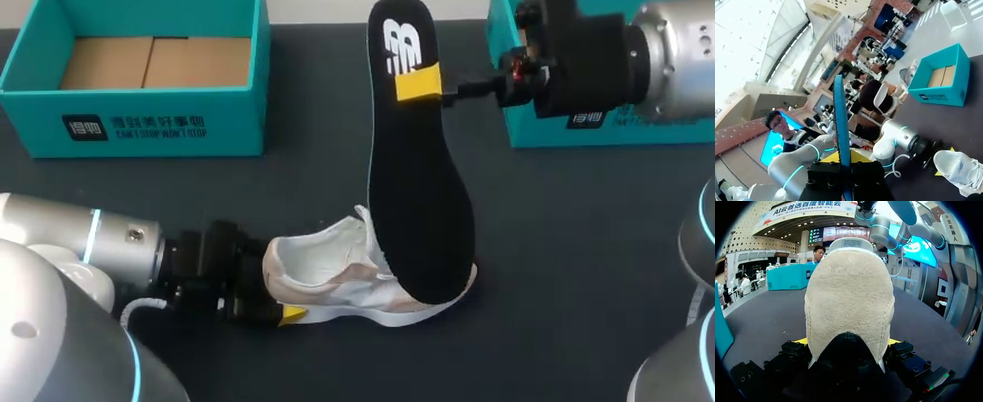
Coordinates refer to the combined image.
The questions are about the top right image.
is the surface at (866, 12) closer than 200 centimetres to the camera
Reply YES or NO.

NO

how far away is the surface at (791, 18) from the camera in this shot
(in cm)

It's about 494.8 centimetres away.

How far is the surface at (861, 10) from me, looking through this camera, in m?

The depth is 4.974 metres.

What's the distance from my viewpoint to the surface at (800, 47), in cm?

It's about 663.4 centimetres away.

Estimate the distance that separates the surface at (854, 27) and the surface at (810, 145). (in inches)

It comes to 278.5 inches.

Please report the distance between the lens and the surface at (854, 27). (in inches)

232.2 inches or so.

